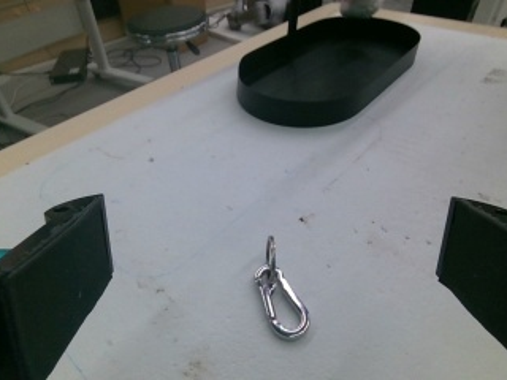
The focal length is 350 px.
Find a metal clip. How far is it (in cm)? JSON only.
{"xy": [270, 281], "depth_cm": 21.9}
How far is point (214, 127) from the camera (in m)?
0.362
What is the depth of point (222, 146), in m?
0.336
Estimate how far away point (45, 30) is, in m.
1.654
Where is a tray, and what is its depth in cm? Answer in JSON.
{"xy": [314, 75], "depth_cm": 44.1}
